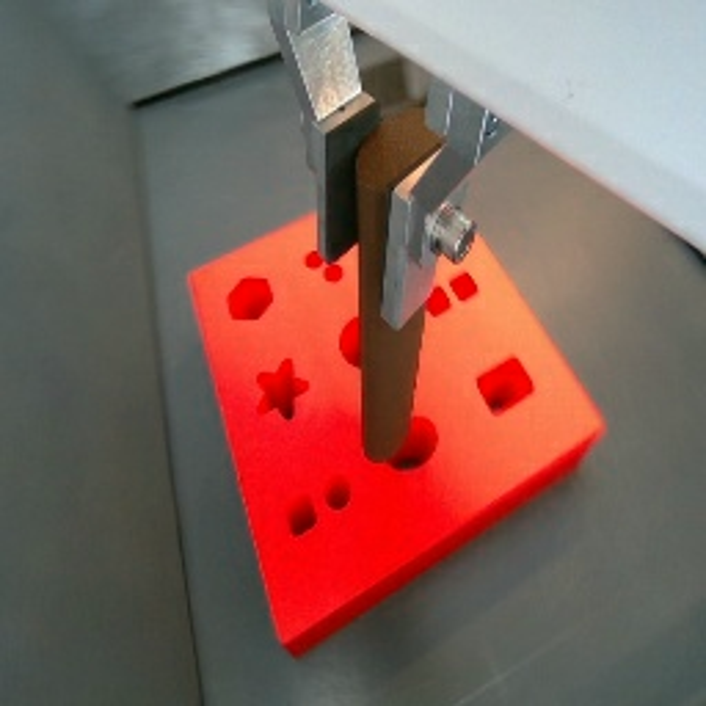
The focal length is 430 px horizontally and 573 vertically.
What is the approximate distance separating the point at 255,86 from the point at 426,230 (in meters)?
0.532

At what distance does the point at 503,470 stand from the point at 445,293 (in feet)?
0.367

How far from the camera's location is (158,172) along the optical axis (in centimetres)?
49.3

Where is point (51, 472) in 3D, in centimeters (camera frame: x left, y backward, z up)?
(18.2, -26.5, -5.4)

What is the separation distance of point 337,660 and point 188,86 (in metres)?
0.541

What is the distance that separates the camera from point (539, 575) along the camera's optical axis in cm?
29.1

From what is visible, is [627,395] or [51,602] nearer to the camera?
[51,602]

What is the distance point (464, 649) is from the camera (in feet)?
0.901

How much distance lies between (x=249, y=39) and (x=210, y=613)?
1.713 ft

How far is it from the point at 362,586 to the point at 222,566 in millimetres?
112

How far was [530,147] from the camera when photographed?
0.478m

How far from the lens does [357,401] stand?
30.2cm

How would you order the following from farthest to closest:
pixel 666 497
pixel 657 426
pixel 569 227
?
pixel 569 227, pixel 657 426, pixel 666 497

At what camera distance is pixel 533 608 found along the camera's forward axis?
11.13 inches

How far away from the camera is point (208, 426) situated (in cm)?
35.1

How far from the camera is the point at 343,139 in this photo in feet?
0.398

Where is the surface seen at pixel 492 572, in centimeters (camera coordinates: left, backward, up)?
(-10.1, -29.3, -11.1)

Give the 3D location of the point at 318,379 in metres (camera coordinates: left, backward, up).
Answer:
(0.018, -0.306, -0.012)

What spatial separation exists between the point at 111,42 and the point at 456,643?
0.617m

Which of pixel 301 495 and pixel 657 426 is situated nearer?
pixel 301 495

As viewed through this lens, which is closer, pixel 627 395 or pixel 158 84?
pixel 627 395

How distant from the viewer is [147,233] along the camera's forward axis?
17.79 inches

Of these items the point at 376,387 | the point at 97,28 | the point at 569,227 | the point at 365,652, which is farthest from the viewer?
the point at 97,28
